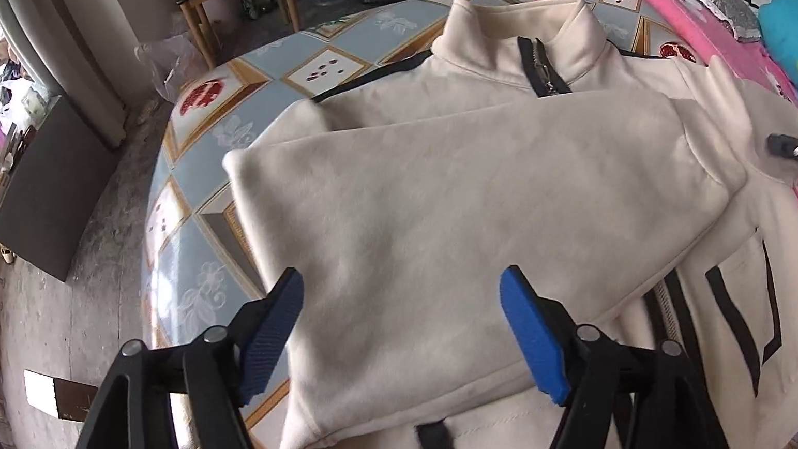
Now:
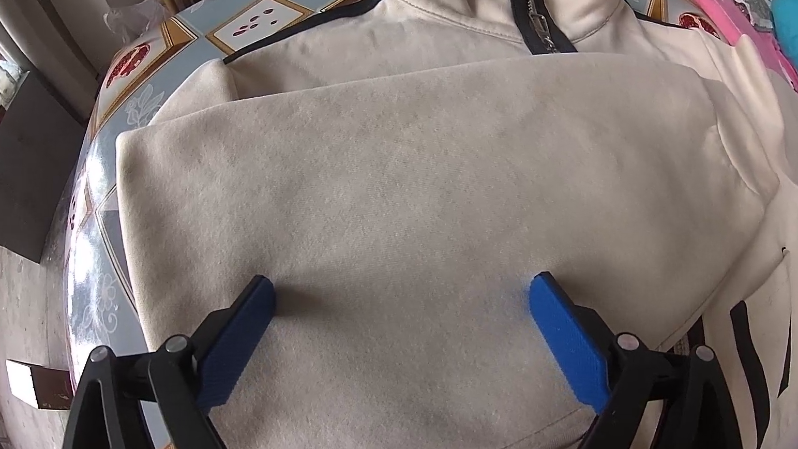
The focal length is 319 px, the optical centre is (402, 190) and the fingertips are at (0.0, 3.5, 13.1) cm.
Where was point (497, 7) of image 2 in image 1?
[511, 61]
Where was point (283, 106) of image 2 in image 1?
[372, 136]
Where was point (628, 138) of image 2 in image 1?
[608, 150]
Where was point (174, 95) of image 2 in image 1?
[274, 125]
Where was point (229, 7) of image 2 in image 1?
[295, 55]
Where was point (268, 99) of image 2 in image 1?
[360, 131]
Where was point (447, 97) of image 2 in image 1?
[482, 129]
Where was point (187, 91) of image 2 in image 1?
[287, 122]
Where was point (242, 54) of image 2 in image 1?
[327, 96]
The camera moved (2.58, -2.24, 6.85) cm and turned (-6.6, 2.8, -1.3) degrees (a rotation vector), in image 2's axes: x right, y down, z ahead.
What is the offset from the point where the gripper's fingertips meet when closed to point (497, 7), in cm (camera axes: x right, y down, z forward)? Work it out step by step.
Match in image 1: (511, 61)
Lens distortion: too large to triangulate
Estimated depth ≈ 17.6 cm
Right of the camera ≈ 6.2 cm
Down from the camera ≈ -11.9 cm
From the fingertips = (right, down, depth) - fingertips = (6.2, -11.9, 17.6) - (0.0, 3.5, 13.1) = (6.2, -15.4, 4.5) cm
Between the fingers? no
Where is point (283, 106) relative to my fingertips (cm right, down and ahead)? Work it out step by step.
Match in image 1: (372, 136)
Lens distortion: too large to triangulate
Estimated depth ≈ 14.0 cm
Right of the camera ≈ -5.6 cm
Down from the camera ≈ -4.0 cm
From the fingertips = (right, down, depth) - fingertips = (-5.6, -4.0, 14.0) - (0.0, 3.5, 13.1) = (-5.6, -7.5, 0.9) cm
Between the fingers? no
